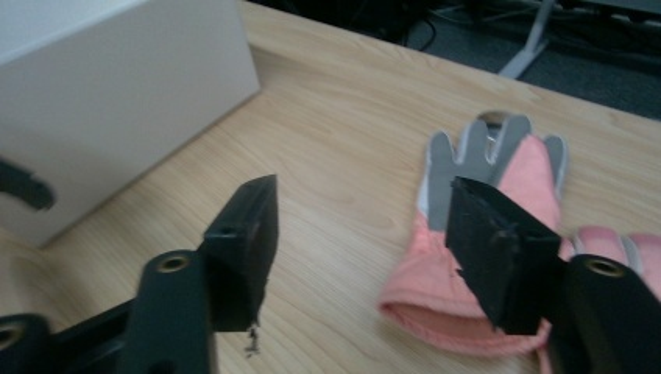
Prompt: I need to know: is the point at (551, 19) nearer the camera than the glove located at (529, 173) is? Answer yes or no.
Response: No.

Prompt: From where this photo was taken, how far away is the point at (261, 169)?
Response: 338 mm.

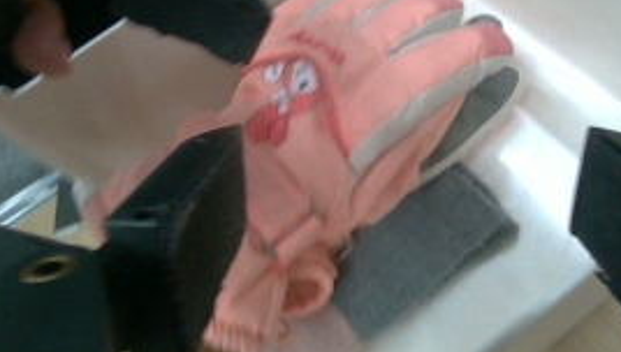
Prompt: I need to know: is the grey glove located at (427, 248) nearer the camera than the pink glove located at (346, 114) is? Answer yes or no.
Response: No.

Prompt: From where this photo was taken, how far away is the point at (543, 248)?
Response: 267 mm.

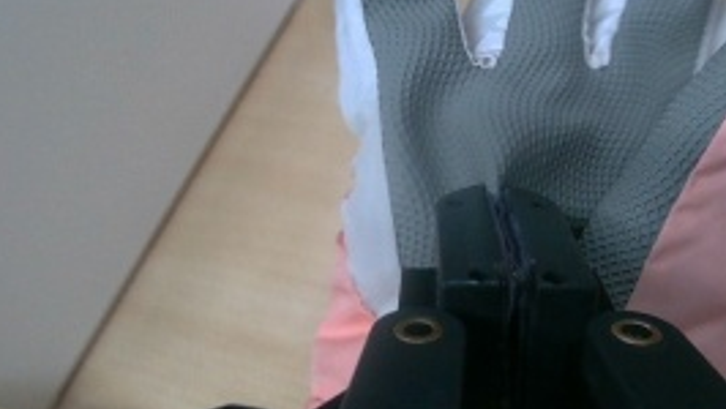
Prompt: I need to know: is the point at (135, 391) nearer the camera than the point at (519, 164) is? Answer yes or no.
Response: No.

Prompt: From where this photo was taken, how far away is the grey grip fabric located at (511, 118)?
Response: 128 mm.

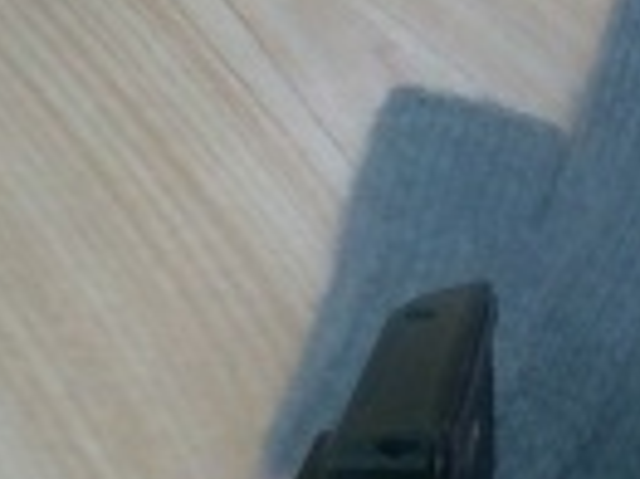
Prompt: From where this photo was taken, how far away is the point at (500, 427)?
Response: 132 mm.

